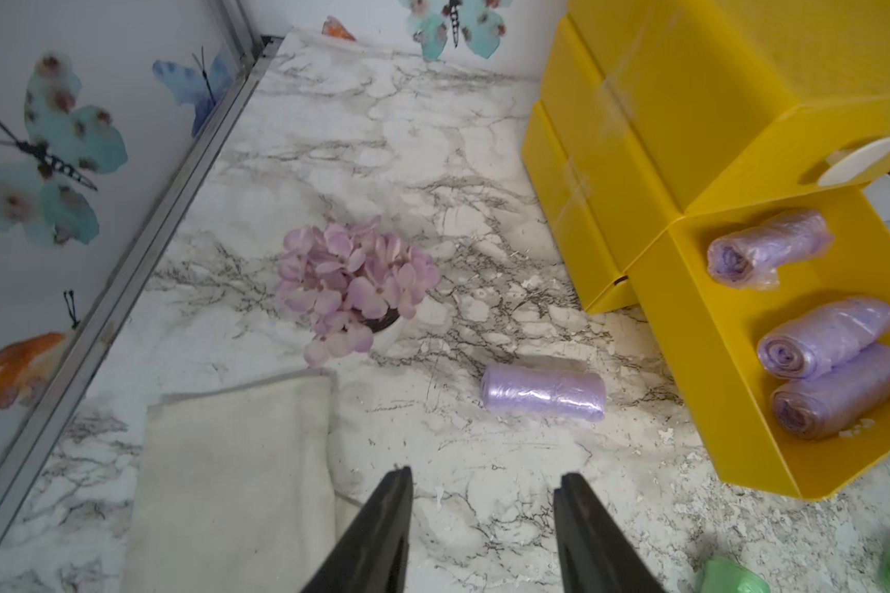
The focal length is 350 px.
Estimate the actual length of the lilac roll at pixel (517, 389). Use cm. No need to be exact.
10
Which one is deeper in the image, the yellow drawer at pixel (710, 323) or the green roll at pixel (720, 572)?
green roll
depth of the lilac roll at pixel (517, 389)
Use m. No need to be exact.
0.28
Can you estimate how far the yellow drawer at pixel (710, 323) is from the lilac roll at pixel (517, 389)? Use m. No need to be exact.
0.14
